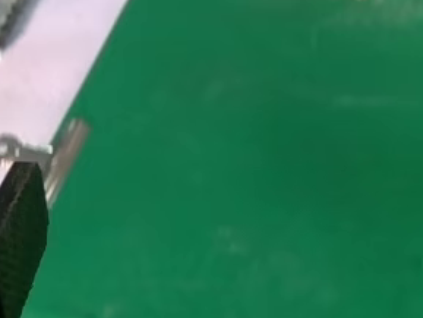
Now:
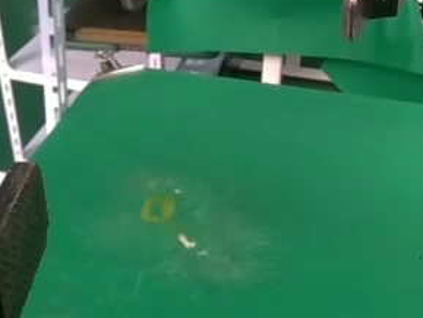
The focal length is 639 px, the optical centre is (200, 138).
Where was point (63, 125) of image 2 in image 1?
out of view
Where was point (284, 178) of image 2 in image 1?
out of view
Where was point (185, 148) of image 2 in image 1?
out of view
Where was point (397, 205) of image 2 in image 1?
out of view
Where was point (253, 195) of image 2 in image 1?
out of view
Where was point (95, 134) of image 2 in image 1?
out of view
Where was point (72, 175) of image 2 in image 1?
out of view
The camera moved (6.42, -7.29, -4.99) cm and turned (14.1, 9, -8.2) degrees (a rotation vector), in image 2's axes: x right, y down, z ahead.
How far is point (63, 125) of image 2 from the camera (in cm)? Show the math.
Same point in image 1: out of view, so can't triangulate
Estimated depth: about 76.2 cm
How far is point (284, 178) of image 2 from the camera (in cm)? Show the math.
Same point in image 1: out of view, so can't triangulate
Estimated depth: about 70.3 cm
